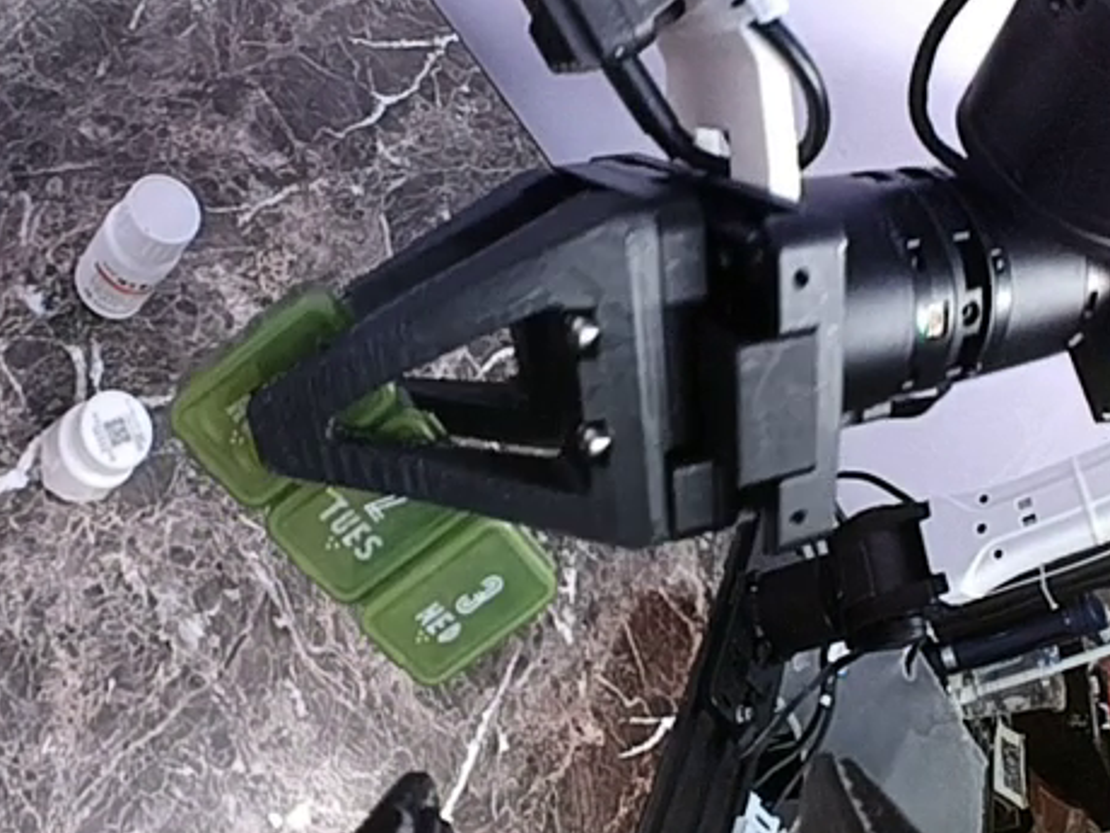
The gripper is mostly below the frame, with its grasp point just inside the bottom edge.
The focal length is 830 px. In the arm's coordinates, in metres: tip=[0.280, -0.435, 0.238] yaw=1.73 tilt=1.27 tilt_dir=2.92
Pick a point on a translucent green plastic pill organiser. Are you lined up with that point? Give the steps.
Translucent green plastic pill organiser: at (437, 580)
Where the gripper would land if lowered straight down: (99, 813)
Error right in the picture ≈ 0.016 m
Error up in the picture ≈ 0.054 m
Picture right, in the arm's axes = (cos(yaw), sin(yaw)) = (cos(1.73), sin(1.73)) = (-0.159, 0.987)
Picture up, in the arm's axes = (-sin(yaw), cos(yaw)) = (-0.987, -0.159)
Move = error right × picture right + error up × picture up = 0.016 × (-0.159, 0.987) + 0.054 × (-0.987, -0.159) = (-0.056, 0.007) m
Target = tip + move = (0.280, -0.435) + (-0.056, 0.007) = (0.224, -0.428) m
Length of the move = √((-0.056)² + 0.007²) = 0.056 m
Lined up (within 0.02 m)? 0.056 ≥ 0.02, so no
